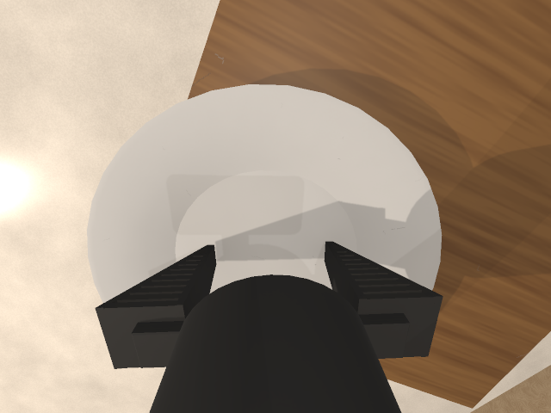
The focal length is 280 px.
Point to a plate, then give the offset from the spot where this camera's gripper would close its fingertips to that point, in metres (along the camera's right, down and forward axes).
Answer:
[261, 192], offset (-0.005, -0.035, -0.010)

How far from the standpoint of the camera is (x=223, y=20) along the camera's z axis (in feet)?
0.415

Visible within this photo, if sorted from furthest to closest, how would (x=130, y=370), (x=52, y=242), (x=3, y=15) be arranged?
(x=130, y=370) → (x=52, y=242) → (x=3, y=15)

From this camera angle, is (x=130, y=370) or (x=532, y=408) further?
(x=532, y=408)

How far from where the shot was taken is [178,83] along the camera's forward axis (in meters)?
0.136

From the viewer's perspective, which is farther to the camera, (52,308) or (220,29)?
(52,308)

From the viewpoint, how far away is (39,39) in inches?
5.06

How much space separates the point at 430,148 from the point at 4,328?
291mm

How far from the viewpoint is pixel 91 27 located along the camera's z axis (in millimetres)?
127

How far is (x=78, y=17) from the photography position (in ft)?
0.413

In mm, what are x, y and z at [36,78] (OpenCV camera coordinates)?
(-116, -62, 134)

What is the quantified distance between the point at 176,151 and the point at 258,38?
6.6 cm

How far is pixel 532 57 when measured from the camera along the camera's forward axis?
13.3 centimetres

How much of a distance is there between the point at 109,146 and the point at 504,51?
202 mm

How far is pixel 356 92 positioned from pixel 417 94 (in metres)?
0.030

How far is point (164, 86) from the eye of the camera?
13.6 centimetres

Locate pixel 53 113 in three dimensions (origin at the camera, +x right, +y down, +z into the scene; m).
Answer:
(-0.112, -0.047, 0.140)

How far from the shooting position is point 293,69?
0.439ft
